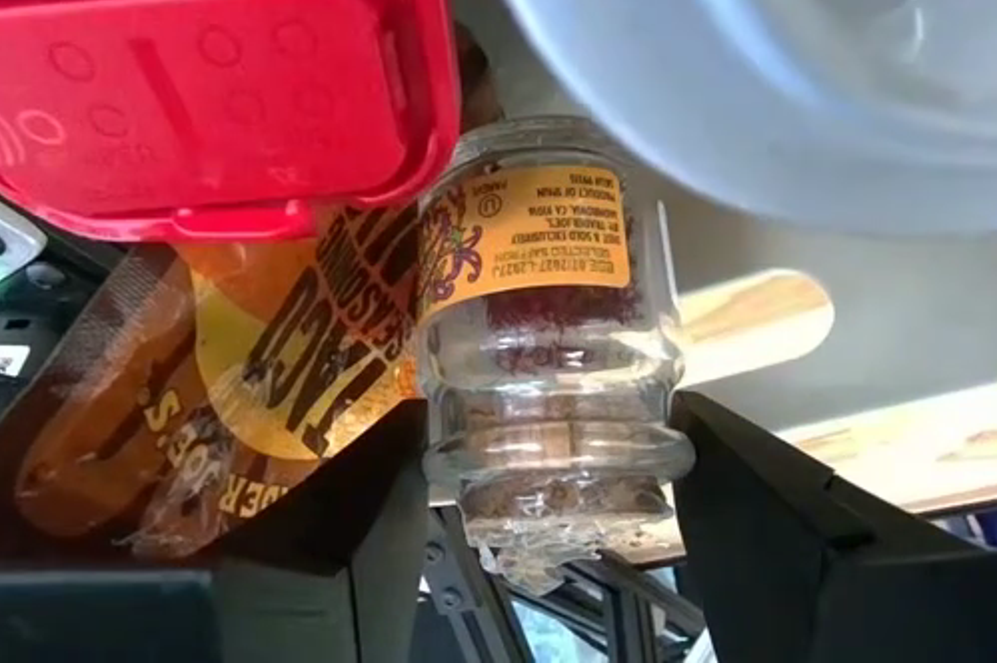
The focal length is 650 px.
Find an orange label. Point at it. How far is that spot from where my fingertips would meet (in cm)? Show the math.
Where the fingertips would meet: pixel (545, 422), depth ~ 11.0 cm
Orange label: pixel (526, 224), depth ~ 9.1 cm
Forward = object depth - fingertip depth = 9.1 - 11.0 = -1.9 cm
Right of the fingertips ~ -0.4 cm
Down from the fingertips ~ -3.1 cm
Straight-line distance = sqrt(forward**2 + right**2 + down**2) = sqrt((-1.9)**2 + (-0.4)**2 + (-3.1)**2) = 3.7 cm
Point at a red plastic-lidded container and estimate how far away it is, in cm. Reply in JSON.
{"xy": [180, 90], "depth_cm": 5.5}
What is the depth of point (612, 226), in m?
0.09
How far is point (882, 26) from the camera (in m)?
0.14
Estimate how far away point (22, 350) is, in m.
0.15
